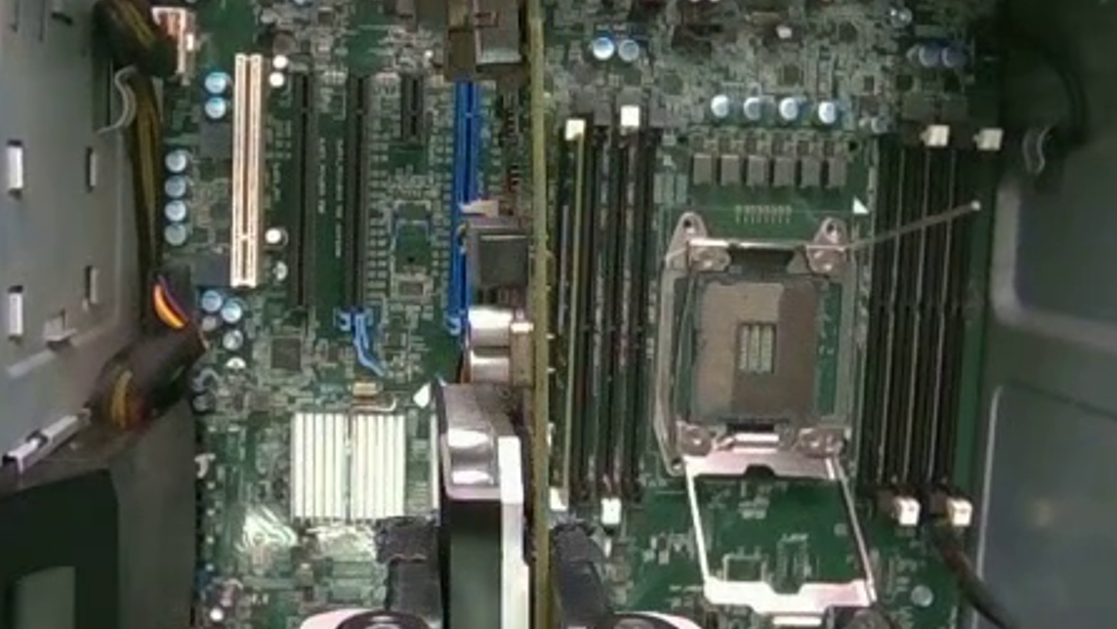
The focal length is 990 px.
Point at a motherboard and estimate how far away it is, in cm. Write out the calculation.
Pixel: (747, 106)
Opposite edges: (189, 280), (982, 293)
Span in the image = √((982 - 189)² + (293 - 280)²) = 793 px
True span ≈ 30.9 cm
Depth = focal length × true span / span in the image = 990 × 30.9 / 793 = 38.6 cm
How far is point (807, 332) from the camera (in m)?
0.383
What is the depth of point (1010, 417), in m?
0.372
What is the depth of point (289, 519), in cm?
38.7
